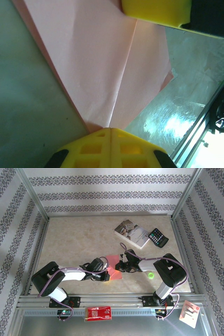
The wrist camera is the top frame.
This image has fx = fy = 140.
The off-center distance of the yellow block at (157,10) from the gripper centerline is 2 cm right.
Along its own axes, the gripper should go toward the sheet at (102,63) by 1 cm left and 5 cm up.
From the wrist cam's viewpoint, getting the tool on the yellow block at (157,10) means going up.
